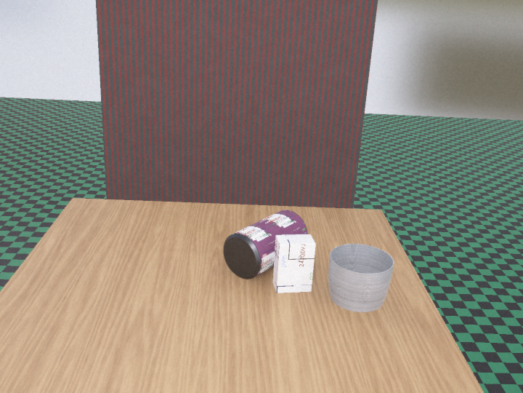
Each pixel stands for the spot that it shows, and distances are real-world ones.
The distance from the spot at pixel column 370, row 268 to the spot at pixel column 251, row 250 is 16.5 centimetres.
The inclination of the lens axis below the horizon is 22 degrees.
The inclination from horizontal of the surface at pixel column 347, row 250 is 89 degrees.
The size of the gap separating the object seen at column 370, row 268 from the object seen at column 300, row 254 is 1.9 centimetres.
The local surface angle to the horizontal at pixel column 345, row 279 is 89 degrees.
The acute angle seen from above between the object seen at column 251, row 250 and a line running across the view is 52 degrees.
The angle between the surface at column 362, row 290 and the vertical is 4 degrees.
